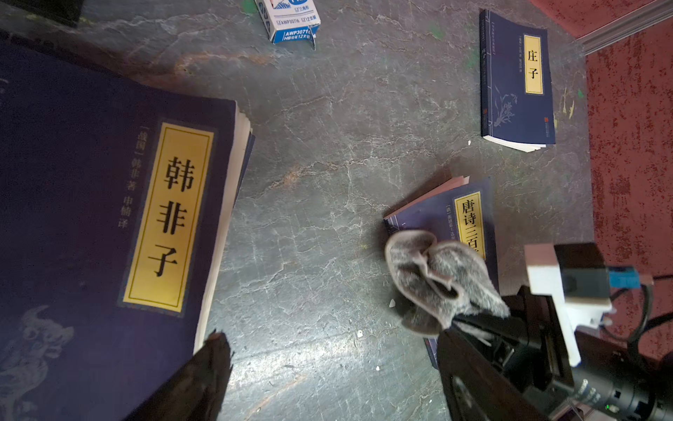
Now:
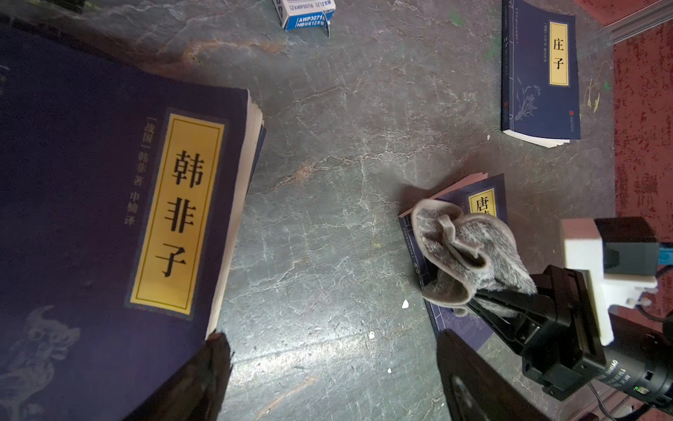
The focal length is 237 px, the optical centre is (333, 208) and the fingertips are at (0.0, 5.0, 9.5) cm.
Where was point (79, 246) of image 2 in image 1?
[74, 248]
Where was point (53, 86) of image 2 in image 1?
[50, 97]
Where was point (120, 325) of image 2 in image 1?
[113, 324]
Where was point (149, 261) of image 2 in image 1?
[141, 262]
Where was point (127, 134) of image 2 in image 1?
[121, 142]
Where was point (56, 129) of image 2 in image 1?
[52, 138]
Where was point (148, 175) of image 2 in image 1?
[141, 180]
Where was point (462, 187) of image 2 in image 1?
[444, 191]
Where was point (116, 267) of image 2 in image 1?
[110, 267]
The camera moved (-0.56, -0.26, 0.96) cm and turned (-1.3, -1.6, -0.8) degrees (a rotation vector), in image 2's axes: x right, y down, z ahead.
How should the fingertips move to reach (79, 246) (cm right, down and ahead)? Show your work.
Match in image 1: (74, 248)
Lens distortion: small
With the camera's turn undone = (74, 248) rotated by (1.3, 1.6, 0.8) degrees = (88, 238)
Disparity in x = 88 - 79 = 9 px, too small to triangulate
Depth ≈ 11.4 cm
Right of the camera ≈ -12.3 cm
Down from the camera ≈ 1.7 cm
From the fingertips = (right, down, depth) - fingertips = (-12.3, 1.7, 11.4) - (0.0, 5.0, 9.5) = (-12.3, -3.3, 1.9) cm
Between the fingers? no
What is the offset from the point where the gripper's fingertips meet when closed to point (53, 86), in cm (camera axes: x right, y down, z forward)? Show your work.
Match in image 1: (50, 97)
Lens distortion: small, but non-square pixels can throw off triangulation
Depth ≈ 11.6 cm
Right of the camera ≈ -13.8 cm
Down from the camera ≈ -5.6 cm
From the fingertips = (right, down, depth) - fingertips = (-13.8, -5.6, 11.6) - (0.0, 5.0, 9.5) = (-13.8, -10.6, 2.1) cm
Between the fingers? no
